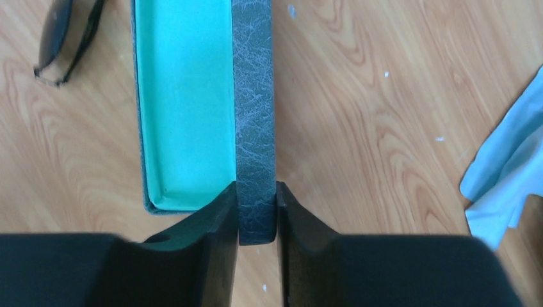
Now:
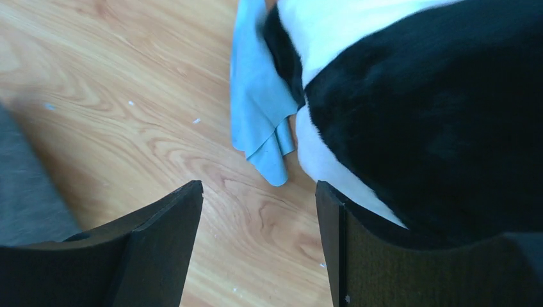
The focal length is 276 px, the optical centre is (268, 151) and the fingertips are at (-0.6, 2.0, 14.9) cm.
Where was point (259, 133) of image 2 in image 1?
[509, 203]
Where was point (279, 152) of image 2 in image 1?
[507, 223]
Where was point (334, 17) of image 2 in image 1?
out of view
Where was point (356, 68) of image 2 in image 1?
out of view
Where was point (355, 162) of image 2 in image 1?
out of view
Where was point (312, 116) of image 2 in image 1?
out of view
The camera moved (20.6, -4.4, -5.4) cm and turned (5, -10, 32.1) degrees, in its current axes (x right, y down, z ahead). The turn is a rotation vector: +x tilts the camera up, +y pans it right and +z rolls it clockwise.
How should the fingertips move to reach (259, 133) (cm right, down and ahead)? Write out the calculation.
Match in image 1: (509, 203)
Lens distortion: small
Corrected for the turn = (509, 203) rotated by (-5, 10, -32.1) degrees = (603, 60)
Parallax in x = 603 - 259 = 344 px
Pixels from centre = 603 - 268 = 335 px
Depth = (focal length * move right - pixels from centre * move ahead) / parallax = (276 * 20.6 - 335 * (-5.4)) / 344 = (5685.6 - (-1809)) / 344 = 7494.6 / 344 = 21.8 cm
Right of the camera = (x - centre x) * depth / focal length = (259 - 268) * 21.8 / 276 = -0.7 cm
Down from the camera = (y - centre y) * depth / focal length = (133 - 151) * 21.8 / 276 = -1.4 cm
From the fingertips = (right, down, depth) - fingertips = (-0.7, -1.4, 21.8) - (-0.6, 2.0, 14.9) = (-0.1, -3.4, 6.9) cm
Is that point where the fingertips would close? no
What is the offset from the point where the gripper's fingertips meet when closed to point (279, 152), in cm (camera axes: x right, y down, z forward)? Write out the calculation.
Match in image 1: (507, 223)
Lens distortion: small
Corrected for the turn = (507, 223) rotated by (-5, 10, -32.1) degrees = (617, 81)
Parallax in x = 617 - 279 = 338 px
Pixels from centre = 617 - 268 = 349 px
Depth = (focal length * move right - pixels from centre * move ahead) / parallax = (276 * 20.6 - 349 * (-5.4)) / 338 = (5685.6 - (-1884.6)) / 338 = 7570.2 / 338 = 22.4 cm
Right of the camera = (x - centre x) * depth / focal length = (279 - 268) * 22.4 / 276 = 0.9 cm
Down from the camera = (y - centre y) * depth / focal length = (152 - 151) * 22.4 / 276 = 0.1 cm
From the fingertips = (right, down, depth) - fingertips = (0.9, 0.1, 22.4) - (-0.6, 2.0, 14.9) = (1.5, -1.9, 7.5) cm
Is that point where the fingertips would close? no
